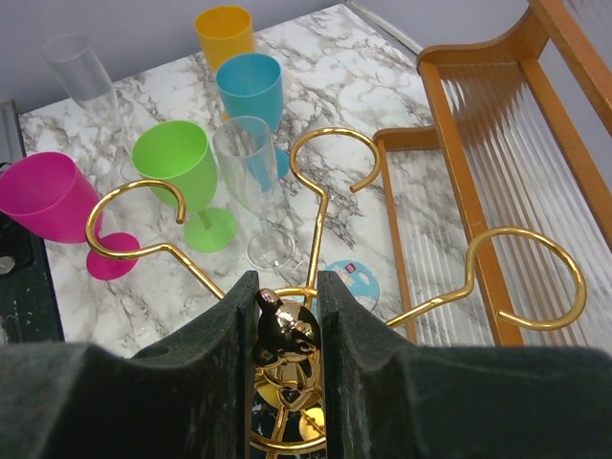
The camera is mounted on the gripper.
Tell me how much farther the gripper must advance to line up with the blue cup located at [250, 80].
=> Roughly 0.394 m.
Q: lateral offset of the blue cup located at [250, 80] from the end effector's fingertips.
=> It comes to 0.064 m to the left.
